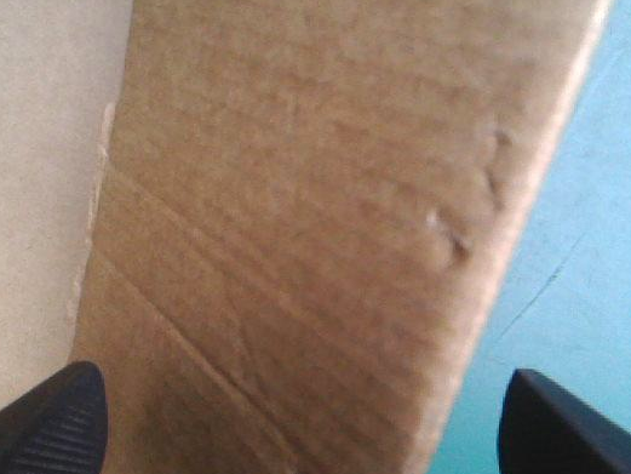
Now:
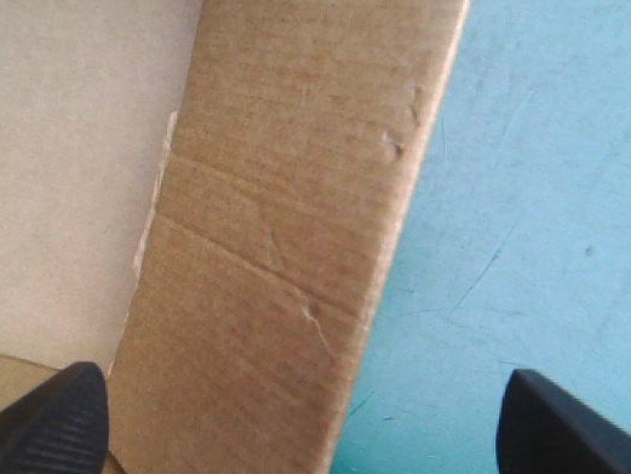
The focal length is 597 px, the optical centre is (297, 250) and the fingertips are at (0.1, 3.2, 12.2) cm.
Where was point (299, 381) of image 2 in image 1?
out of view
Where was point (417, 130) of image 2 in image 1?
[497, 217]
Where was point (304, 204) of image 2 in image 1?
[290, 299]
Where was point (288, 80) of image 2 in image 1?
[266, 82]
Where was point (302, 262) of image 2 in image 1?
[286, 393]
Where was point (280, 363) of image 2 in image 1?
out of view
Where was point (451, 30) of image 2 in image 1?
[582, 23]
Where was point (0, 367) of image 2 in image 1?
out of view
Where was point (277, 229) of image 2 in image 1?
[250, 326]
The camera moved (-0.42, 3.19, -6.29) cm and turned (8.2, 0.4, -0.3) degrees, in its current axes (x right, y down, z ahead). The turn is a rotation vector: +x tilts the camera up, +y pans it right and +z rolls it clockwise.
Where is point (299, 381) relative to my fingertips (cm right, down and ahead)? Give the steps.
In image 1: out of view, so can't triangulate
Estimated depth ≈ 14.6 cm
Right of the camera = (x − centre x) × depth ÷ focal length = (299 − 297) × 14.6 ÷ 597 = 0.0 cm
Down from the camera = (y − centre y) × depth ÷ focal length = (381 − 250) × 14.6 ÷ 597 = 3.2 cm
Offset = (right, down, depth) − fingertips = (0.0, 3.2, 14.6) − (0.1, 3.2, 12.2) = (-0.1, 0.0, 2.4) cm
Between the fingers? no
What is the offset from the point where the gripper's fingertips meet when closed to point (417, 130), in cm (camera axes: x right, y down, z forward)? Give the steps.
In image 1: (497, 217)
Lens distortion: small
With the camera's turn undone = (497, 217) rotated by (-8.2, -0.4, 0.3) degrees = (493, 304)
Parallax in y = 304 − 130 = 174 px
Pixels from centre = 304 − 250 = 54 px
Depth = (focal length × move down − pixels from centre × move ahead) ÷ parallax = (597 × 3.19 − 54 × (-6.29)) ÷ 174 = (1904.43 − (-339.66)) ÷ 174 = 2244.09 ÷ 174 = 12.9 cm
Right of the camera = (x − centre x) × depth ÷ focal length = (417 − 297) × 12.9 ÷ 597 = 2.6 cm
Down from the camera = (y − centre y) × depth ÷ focal length = (130 − 250) × 12.9 ÷ 597 = -2.6 cm
Offset = (right, down, depth) − fingertips = (2.6, -2.6, 12.9) − (0.1, 3.2, 12.2) = (2.5, -5.8, 0.7) cm
Between the fingers? no
